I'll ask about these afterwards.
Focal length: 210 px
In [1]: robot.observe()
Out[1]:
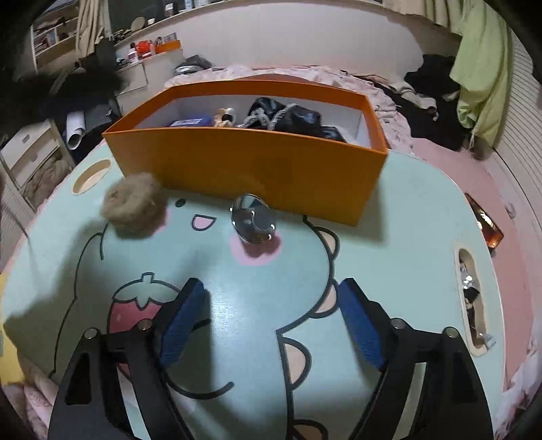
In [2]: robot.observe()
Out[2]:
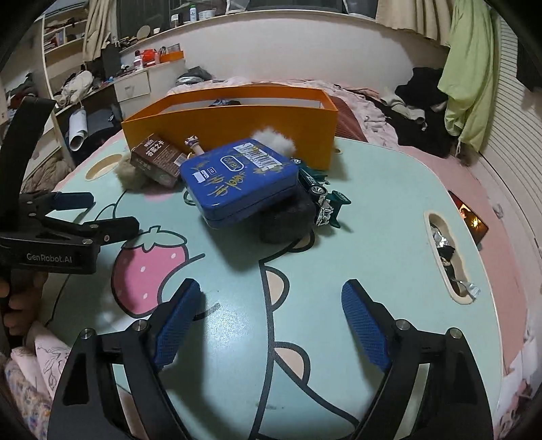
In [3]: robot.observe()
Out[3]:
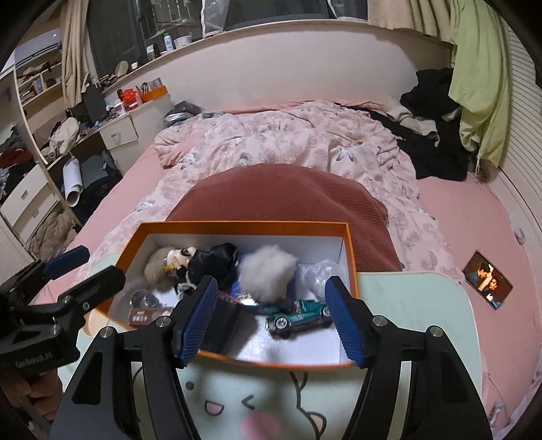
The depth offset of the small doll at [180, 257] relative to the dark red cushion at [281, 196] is -4.3 cm.
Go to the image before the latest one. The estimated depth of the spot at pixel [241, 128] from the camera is 17.7 cm.
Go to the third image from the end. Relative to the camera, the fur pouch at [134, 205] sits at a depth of 13.2 cm.
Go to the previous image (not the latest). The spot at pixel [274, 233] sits 12.6 cm from the camera.
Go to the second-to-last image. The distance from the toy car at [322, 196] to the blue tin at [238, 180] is 5.6 cm.
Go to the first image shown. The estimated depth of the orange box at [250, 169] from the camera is 13.6 cm.
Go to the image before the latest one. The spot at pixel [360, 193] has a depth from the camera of 18.3 cm.
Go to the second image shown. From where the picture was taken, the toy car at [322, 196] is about 13.3 cm away.
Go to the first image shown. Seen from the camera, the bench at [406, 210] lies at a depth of 15.6 cm.
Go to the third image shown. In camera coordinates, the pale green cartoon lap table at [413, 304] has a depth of 17.4 cm.
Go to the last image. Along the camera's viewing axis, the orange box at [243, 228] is 20.4 cm out.
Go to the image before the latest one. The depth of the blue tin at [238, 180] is 11.4 cm.
